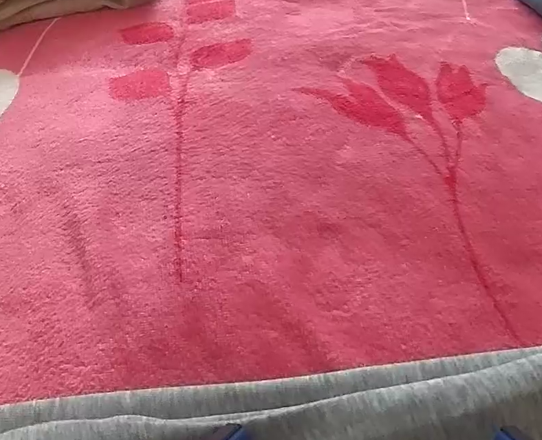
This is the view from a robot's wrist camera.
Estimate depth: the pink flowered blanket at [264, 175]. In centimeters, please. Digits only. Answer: 25.5
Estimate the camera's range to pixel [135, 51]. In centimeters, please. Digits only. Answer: 37.1
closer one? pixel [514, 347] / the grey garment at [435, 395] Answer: grey garment at [435, 395]
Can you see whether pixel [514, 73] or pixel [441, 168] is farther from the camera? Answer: pixel [514, 73]
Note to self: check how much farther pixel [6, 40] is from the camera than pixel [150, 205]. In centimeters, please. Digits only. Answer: 18.2
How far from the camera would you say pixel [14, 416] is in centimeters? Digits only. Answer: 14.7
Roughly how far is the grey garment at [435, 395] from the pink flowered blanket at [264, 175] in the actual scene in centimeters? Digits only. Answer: 14.5
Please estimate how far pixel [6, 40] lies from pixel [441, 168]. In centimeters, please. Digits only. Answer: 41.3
